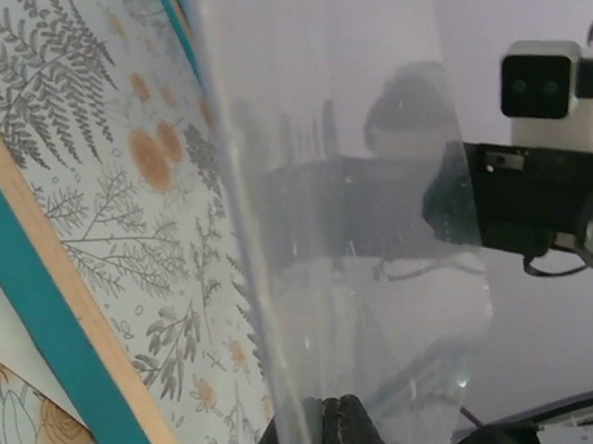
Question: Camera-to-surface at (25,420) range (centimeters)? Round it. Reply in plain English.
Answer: The depth of the surface at (25,420) is 19 cm.

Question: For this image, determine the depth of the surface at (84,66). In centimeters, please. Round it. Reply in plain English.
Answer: The surface at (84,66) is at a depth of 31 cm.

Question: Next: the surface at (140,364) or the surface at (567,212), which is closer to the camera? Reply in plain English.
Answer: In this photo, of the surface at (140,364) and the surface at (567,212), the one closer to the camera is the surface at (140,364).

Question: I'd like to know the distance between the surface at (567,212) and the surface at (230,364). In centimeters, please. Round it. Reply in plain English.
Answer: The 3D distance between the surface at (567,212) and the surface at (230,364) comes to 22 cm.

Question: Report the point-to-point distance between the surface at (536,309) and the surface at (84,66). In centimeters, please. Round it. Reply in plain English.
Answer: The straight-line distance between the surface at (536,309) and the surface at (84,66) is 69 cm.

